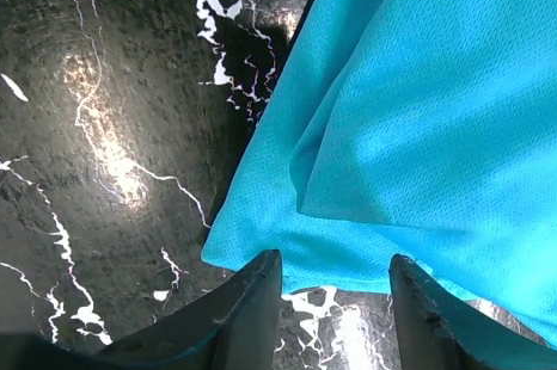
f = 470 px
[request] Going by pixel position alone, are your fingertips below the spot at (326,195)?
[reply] yes
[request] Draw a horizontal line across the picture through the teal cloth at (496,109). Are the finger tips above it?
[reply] no
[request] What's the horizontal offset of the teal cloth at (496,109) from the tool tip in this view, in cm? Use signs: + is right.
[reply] 5.0
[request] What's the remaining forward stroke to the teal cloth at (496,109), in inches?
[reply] 1.4
